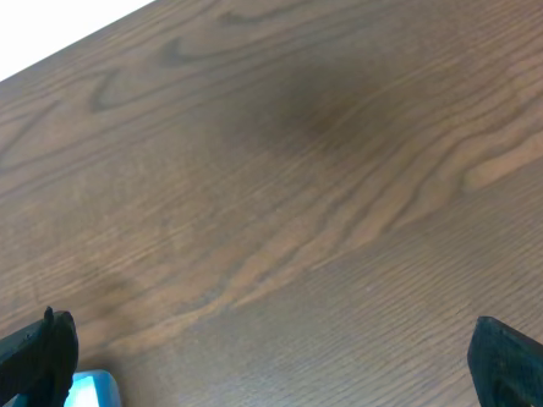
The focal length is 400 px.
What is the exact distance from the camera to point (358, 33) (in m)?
0.392

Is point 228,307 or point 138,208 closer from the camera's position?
point 228,307

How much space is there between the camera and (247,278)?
0.345 metres

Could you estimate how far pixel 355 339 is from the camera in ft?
1.040

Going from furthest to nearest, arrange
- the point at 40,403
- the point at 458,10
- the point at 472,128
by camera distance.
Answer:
the point at 458,10 → the point at 472,128 → the point at 40,403

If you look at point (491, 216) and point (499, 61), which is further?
point (499, 61)

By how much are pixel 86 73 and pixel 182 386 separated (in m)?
0.341

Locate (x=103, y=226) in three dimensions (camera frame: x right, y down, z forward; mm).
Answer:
(-162, 22, 383)

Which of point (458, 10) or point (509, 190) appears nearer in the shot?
point (509, 190)

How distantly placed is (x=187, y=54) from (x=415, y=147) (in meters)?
0.252

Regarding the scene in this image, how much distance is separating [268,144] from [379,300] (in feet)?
0.560

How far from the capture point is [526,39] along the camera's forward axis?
0.360 m

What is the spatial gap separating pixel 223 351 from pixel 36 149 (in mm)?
291

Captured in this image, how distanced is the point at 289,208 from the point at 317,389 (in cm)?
15.0

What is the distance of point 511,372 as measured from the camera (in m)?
0.080

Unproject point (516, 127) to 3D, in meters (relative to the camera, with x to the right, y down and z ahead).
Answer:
(0.213, -0.066, 0.340)

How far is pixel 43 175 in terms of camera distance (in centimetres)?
41.1

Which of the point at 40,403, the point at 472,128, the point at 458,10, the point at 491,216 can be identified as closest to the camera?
the point at 40,403

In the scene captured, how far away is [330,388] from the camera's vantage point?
1.019 feet

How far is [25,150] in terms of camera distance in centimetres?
42.3

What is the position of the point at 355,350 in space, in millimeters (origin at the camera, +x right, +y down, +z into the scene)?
(67, 117, 315)

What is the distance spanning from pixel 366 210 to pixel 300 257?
0.229ft

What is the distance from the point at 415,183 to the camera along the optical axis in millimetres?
342
